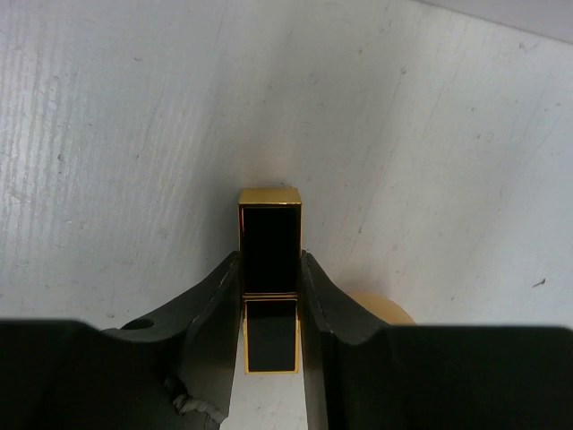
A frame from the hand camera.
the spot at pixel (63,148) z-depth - 5 inches
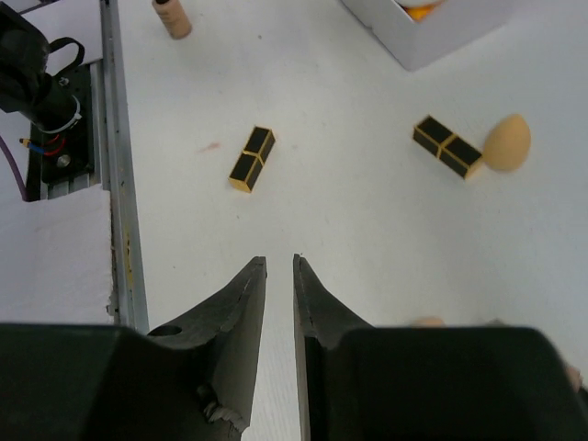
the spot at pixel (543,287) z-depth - 12 inches
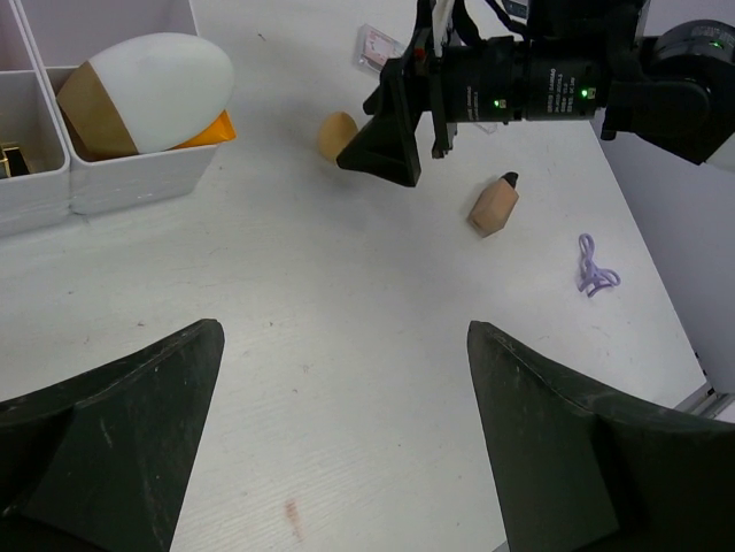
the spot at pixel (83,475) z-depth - 3 inches
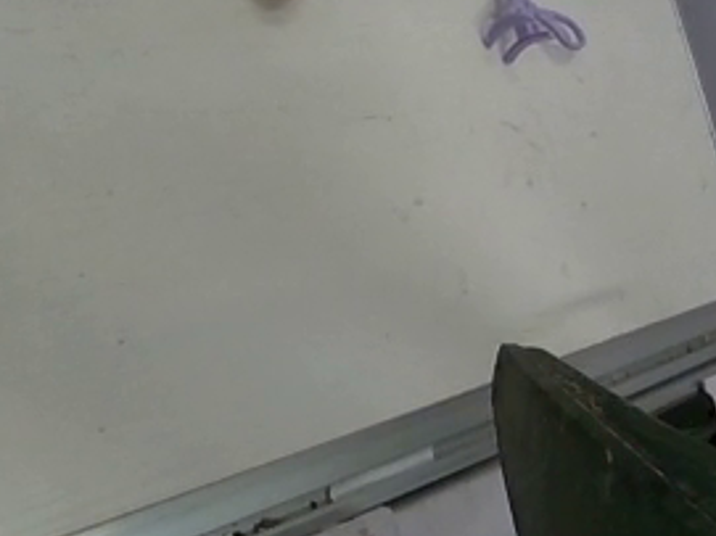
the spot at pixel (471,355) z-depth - 23 inches
